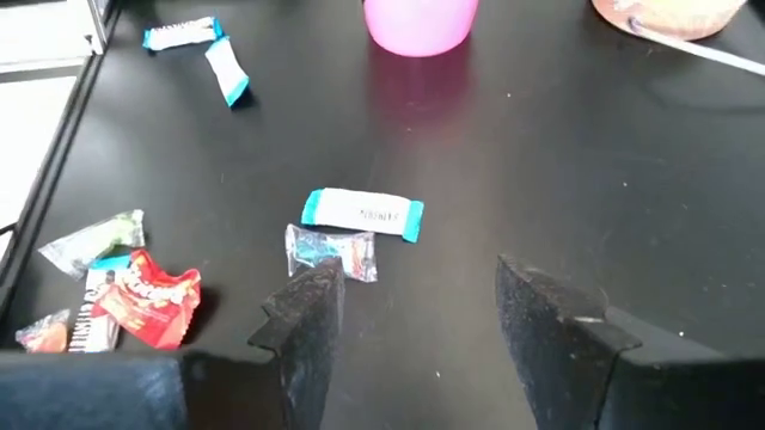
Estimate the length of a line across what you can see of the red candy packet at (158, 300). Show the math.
True span ≈ 5.9 cm
Edges: (117, 279), (191, 317)
Apparent span = √((191 - 117)² + (317 - 279)²) = 83 px
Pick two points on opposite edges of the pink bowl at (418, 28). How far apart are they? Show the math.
True span ≈ 10.3 cm
Edges: (368, 28), (470, 28)
Apparent span = 470 - 368 = 102 px
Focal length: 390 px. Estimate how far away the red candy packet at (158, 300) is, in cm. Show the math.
Depth = focal length × true span / apparent span = 390 × 5.9 / 83 = 27.7 cm
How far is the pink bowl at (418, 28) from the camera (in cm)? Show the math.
Depth = focal length × true span / apparent span = 390 × 10.3 / 102 = 39.4 cm
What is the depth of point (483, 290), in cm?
28.1
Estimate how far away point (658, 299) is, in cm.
26.9
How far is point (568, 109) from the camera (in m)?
0.352
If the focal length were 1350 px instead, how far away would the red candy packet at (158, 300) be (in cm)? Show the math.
Depth = focal length × true span / apparent span = 1350 × 5.9 / 83 = 96.0 cm
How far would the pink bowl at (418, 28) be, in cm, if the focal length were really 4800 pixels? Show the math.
Depth = focal length × true span / apparent span = 4800 × 10.3 / 102 = 484.7 cm
